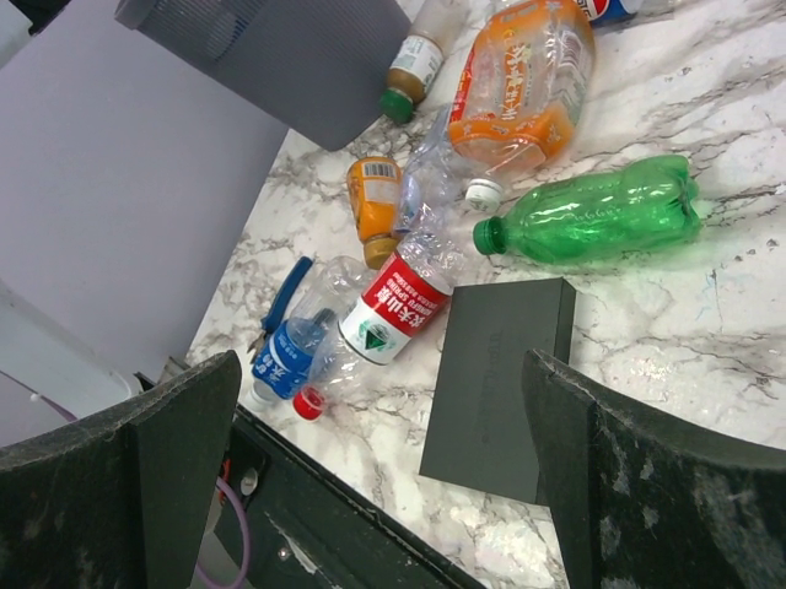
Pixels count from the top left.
The red cap at pixel [310, 404]: which way does the green bottle at pixel [593, 215] have to move to get there, right or left?
left
Left or right in the image: which way should the blue-capped bottle at pixel [283, 365] be moved to line up with the gripper?
right
Which direction in the image, down or up, should the red cap at pixel [310, 404] be moved toward the green bottle at pixel [593, 215]?
up
If the green bottle at pixel [593, 215] were slid to the blue-capped bottle at pixel [283, 365], which way would it move in the image, down or up?
down
Using the green bottle at pixel [593, 215] as the baseline, is the blue-capped bottle at pixel [283, 365] farther from the camera or closer to it?
farther
